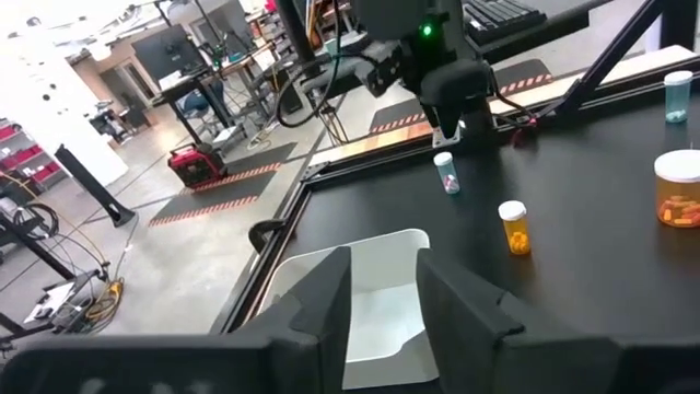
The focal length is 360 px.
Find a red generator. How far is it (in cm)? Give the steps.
Position in the image: (195, 162)
Edge pixels: (175, 171), (220, 156)
Apparent span = √((220 − 175)² + (171 − 156)²) = 47 px
Actual span ≈ 49.9 cm
Depth = focal length × actual span / apparent span = 360 × 49.9 / 47 = 382.2 cm
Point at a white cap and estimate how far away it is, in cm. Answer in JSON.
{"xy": [676, 164], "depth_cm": 33.7}
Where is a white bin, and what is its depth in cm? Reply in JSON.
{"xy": [389, 355], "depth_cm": 31.1}
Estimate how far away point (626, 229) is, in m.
0.383
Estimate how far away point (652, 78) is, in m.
0.556
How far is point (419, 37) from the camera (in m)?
0.382
